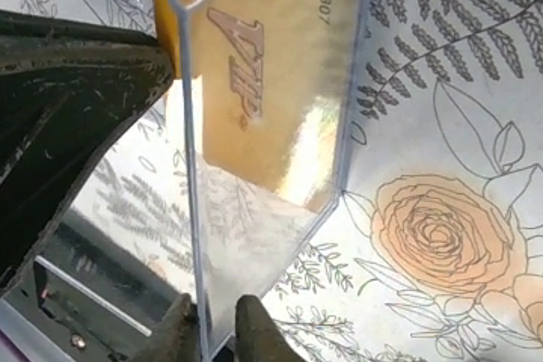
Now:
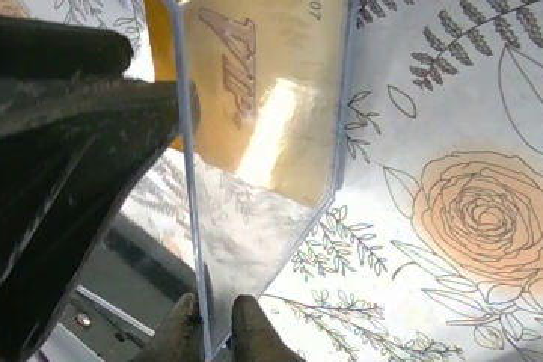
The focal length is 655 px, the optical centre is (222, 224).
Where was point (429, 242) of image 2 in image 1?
[388, 259]
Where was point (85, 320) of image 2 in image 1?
[79, 342]
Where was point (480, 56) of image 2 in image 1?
[416, 89]
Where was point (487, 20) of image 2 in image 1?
[420, 56]
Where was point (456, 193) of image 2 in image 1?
[407, 213]
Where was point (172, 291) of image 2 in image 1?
[160, 312]
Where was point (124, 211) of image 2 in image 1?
[111, 236]
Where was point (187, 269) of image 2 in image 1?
[171, 289]
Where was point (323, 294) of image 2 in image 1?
[297, 311]
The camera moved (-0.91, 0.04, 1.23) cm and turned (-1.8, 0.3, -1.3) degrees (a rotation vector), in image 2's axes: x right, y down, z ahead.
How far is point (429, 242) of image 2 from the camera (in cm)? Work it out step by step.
Same point in image 1: (388, 259)
Lens distortion: small
Corrected for the turn = (388, 259) rotated by (1.8, -0.3, 1.3) degrees = (384, 242)
Disparity in x = 384 - 429 = -45 px
Pixels from centre = 384 - 222 = 162 px
Depth = (focal length * move right - pixels from centre * move ahead) / disparity = (655 * (-0.91) - 162 * 1.23) / (-45) = (-596.05 - 199.26) / (-45) = -795.31 / (-45) = 17.7 cm
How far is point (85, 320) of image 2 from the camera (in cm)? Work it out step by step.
Same point in image 1: (79, 342)
Lens distortion: small
Corrected for the turn = (79, 342) rotated by (1.8, -0.3, 1.3) degrees = (74, 318)
Disparity in x = 74 - 85 = -11 px
Pixels from centre = 74 - 222 = -148 px
Depth = (focal length * move right - pixels from centre * move ahead) / disparity = (655 * (-0.91) - (-148) * 1.23) / (-11) = (-596.05 - (-182.04)) / (-11) = -414.01 / (-11) = 37.6 cm
